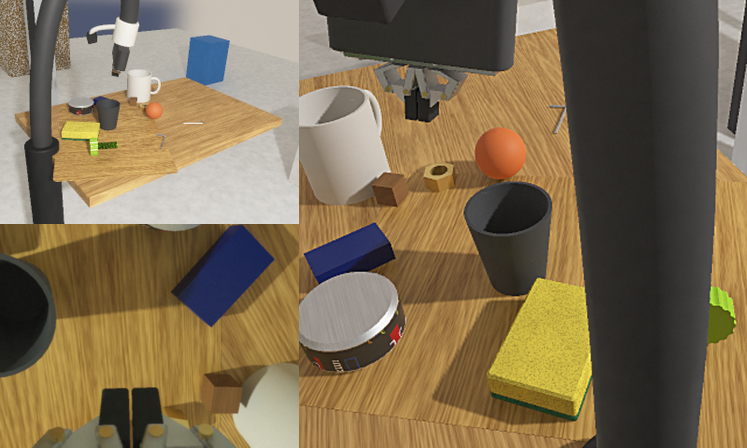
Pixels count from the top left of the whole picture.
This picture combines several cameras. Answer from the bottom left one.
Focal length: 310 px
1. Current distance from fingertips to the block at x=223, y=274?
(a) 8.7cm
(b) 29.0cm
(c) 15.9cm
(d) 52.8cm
c
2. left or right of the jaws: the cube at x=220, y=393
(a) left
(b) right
b
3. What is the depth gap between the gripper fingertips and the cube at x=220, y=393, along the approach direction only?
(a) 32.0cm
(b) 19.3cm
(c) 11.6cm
c
